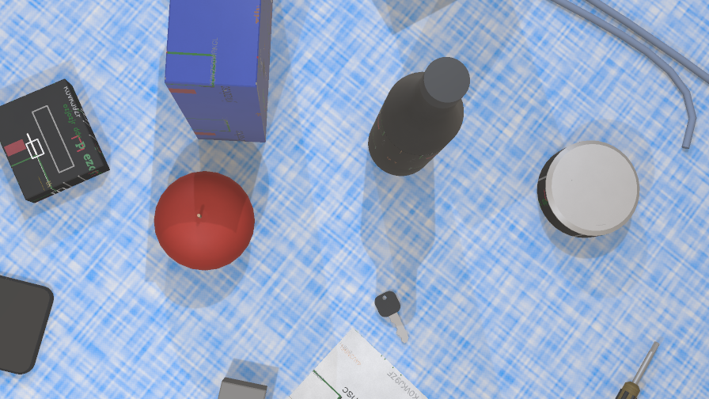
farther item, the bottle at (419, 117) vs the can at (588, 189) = can
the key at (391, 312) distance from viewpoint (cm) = 75.3
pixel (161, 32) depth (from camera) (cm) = 76.9
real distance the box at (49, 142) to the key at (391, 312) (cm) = 32.9
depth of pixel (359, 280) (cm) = 75.7
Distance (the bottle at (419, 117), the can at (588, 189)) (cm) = 22.4
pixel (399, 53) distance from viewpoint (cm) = 78.3
